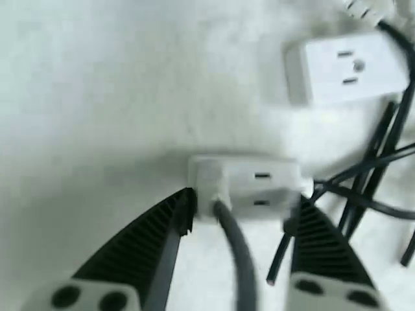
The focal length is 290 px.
(1) I want to know how far the outlet socket at (249, 188) is from the spot at pixel (49, 149). No need to be exact. Use a full sentence.
Solution: The Euclidean distance from the outlet socket at (249, 188) to the spot at pixel (49, 149) measures 10cm.
(2) how far away is the outlet socket at (249, 188) from the camera in this shot
No need to be exact. Use a full sentence.
Solution: The outlet socket at (249, 188) has a depth from the camera of 13cm.
(3) What distance is the spot at pixel (35, 36) from the camera at? No need to be exact. Use a full sentence.
Solution: The z-distance from the camera to the spot at pixel (35, 36) is 14cm.
(4) how far is the spot at pixel (35, 36) from the spot at pixel (59, 74) in real life
No need to be exact. Use a full sentence.
Solution: The distance from the spot at pixel (59, 74) to the spot at pixel (35, 36) is 2cm.
(5) Based on this photo, what's the distance between the spot at pixel (195, 251) and the spot at pixel (128, 113)? No need to be exact. Use a full sentence.
Solution: The distance from the spot at pixel (195, 251) to the spot at pixel (128, 113) is 7cm.
(6) I want to know how far the spot at pixel (48, 18) is from the spot at pixel (255, 186). No need to be exact. Use a full sentence.
Solution: The estimated distance from the spot at pixel (255, 186) to the spot at pixel (48, 18) is 12cm.
(7) Estimate how far from the lens the spot at pixel (128, 113) is. No need to be exact. Use a full sentence.
Solution: The camera is separated from the spot at pixel (128, 113) by 14cm.
